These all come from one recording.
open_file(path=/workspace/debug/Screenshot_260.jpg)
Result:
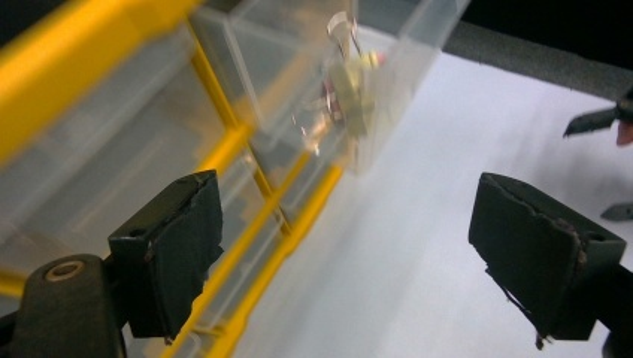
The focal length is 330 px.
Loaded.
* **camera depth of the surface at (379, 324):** 33.6 cm
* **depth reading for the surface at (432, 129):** 44.6 cm
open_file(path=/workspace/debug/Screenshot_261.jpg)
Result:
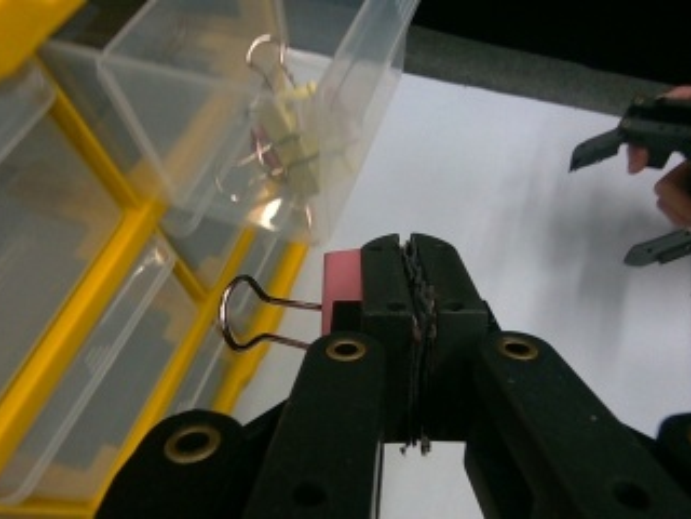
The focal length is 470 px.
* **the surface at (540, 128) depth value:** 50.5 cm
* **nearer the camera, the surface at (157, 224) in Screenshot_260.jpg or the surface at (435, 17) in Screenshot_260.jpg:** the surface at (157, 224) in Screenshot_260.jpg
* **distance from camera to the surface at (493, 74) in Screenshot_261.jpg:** 133.7 cm
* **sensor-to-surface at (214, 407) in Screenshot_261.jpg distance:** 34.9 cm
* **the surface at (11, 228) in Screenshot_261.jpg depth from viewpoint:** 15.2 cm
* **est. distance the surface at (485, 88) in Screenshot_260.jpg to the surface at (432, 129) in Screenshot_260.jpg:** 11.1 cm
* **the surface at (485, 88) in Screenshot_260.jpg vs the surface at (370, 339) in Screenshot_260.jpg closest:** the surface at (370, 339) in Screenshot_260.jpg
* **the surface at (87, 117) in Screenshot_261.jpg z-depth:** 16.1 cm
